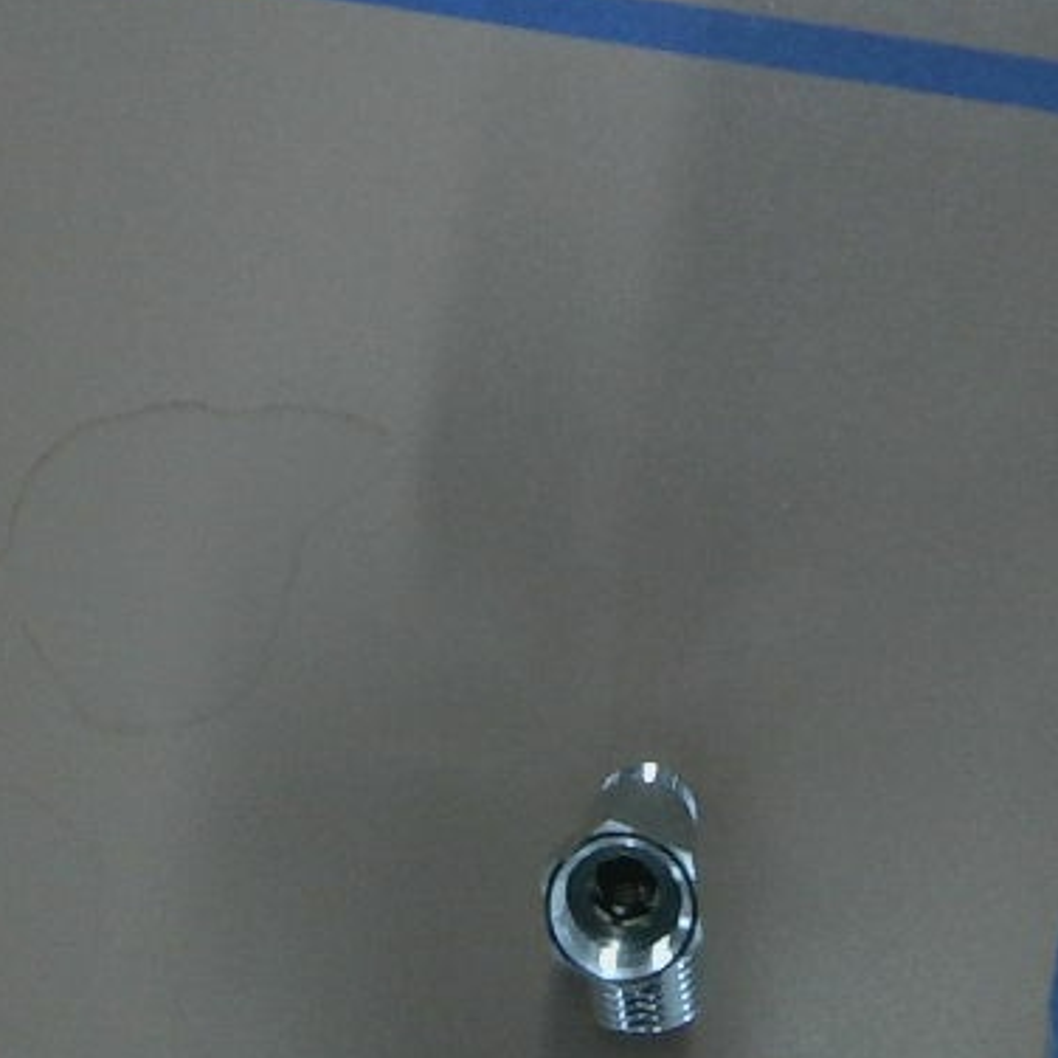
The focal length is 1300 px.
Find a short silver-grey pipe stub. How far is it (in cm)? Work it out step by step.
Position in the image: (620, 896)
Edges: (547, 903), (699, 896)
Size in the image = sqrt((699 - 547)^2 + (903 - 896)^2) = 152 px
True size ≈ 2.4 cm
Distance = focal length * true size / size in the image = 1300 * 2.4 / 152 = 20.5 cm
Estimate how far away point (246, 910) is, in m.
0.267
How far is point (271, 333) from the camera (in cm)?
26.5
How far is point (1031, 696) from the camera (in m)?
0.256
